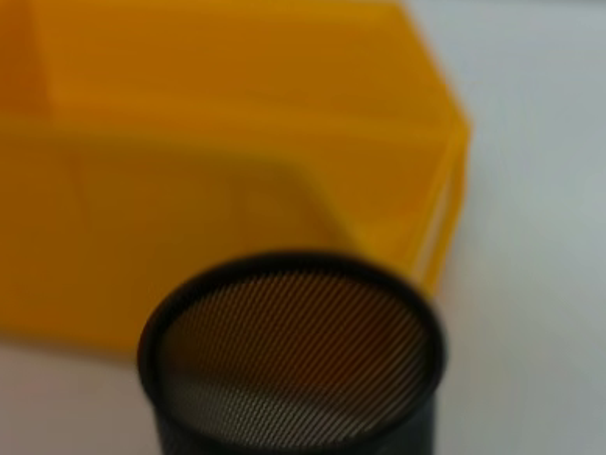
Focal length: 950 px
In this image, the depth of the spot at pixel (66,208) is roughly 352 millimetres.
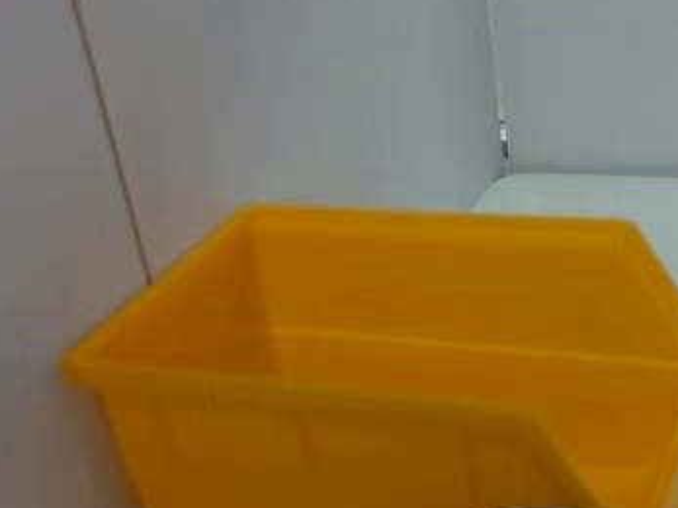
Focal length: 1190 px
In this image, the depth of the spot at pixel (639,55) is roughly 780 millimetres.
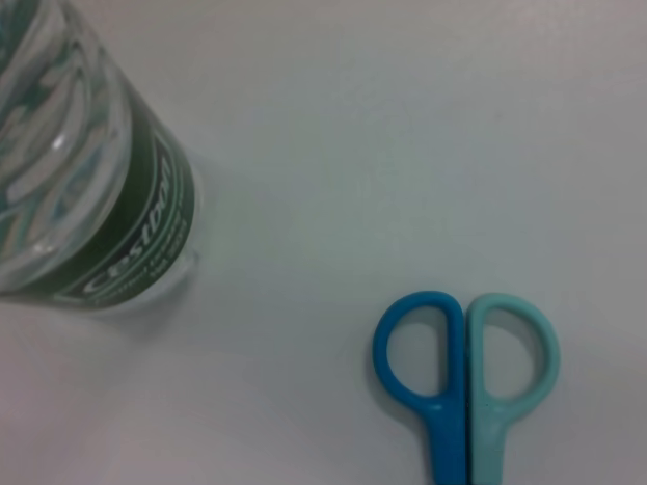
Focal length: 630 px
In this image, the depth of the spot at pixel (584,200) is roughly 197 millimetres.
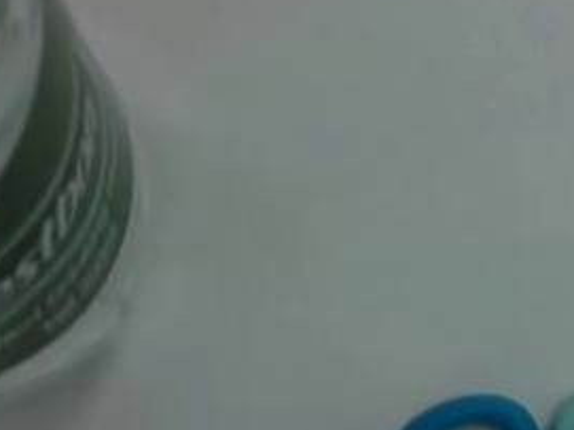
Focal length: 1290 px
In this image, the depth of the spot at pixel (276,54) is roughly 219 millimetres.
